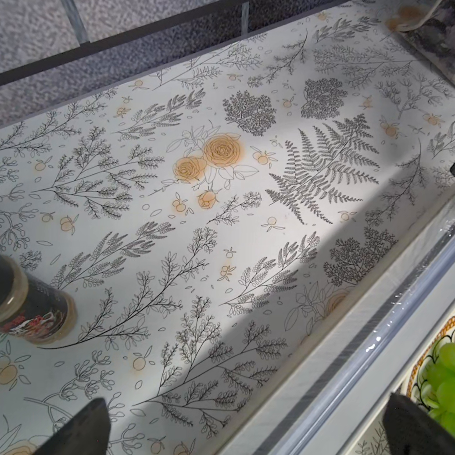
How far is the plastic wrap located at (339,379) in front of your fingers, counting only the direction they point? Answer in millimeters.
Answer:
57 mm
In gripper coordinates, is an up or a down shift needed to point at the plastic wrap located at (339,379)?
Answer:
down
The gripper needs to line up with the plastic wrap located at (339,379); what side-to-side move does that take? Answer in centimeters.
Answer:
5.4 cm to the right
